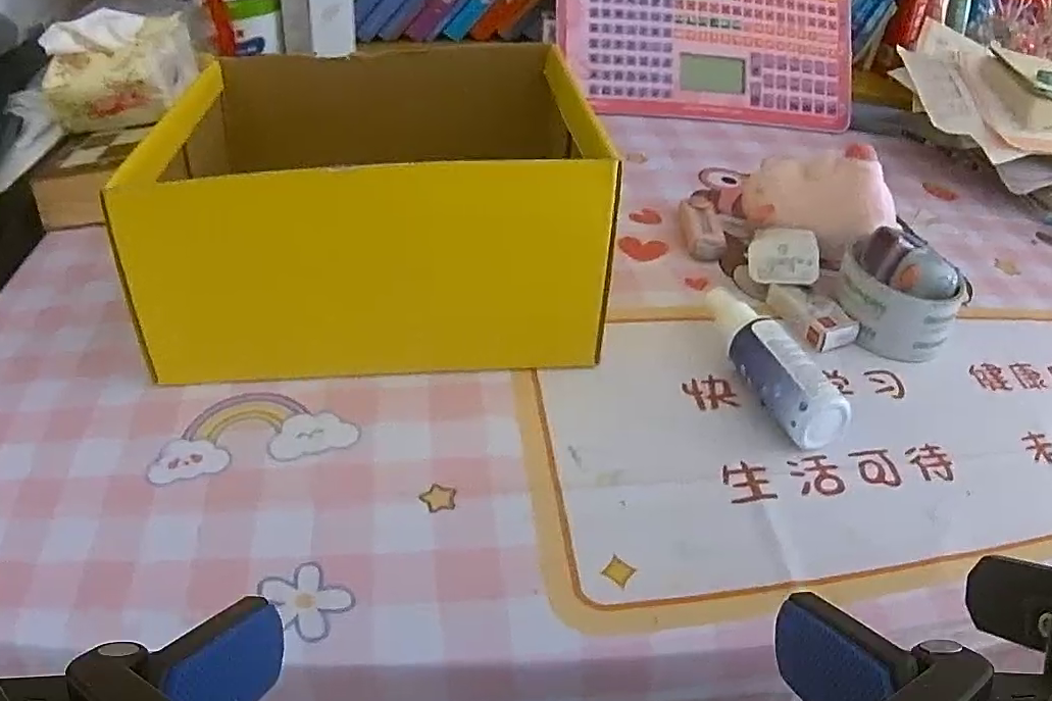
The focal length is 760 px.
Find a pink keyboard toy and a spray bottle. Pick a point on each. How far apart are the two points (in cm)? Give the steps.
Pink keyboard toy: pixel (719, 20), depth ≈ 67.7 cm
Spray bottle: pixel (781, 367), depth ≈ 36.8 cm
Gap in the image plane ≈ 38.1 cm
Depth gap = 67.7 − 36.8 = 30.9 cm
Total distance = √(gap in the image plane² + depth gap²) = √(38.1² + 30.9²) = 49.1 cm
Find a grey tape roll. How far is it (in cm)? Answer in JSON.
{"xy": [903, 311], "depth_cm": 41.0}
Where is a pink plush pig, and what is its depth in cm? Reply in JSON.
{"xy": [821, 194], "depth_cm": 47.0}
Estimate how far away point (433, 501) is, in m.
0.333
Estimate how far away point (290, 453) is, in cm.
35.0
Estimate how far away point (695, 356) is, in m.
0.419
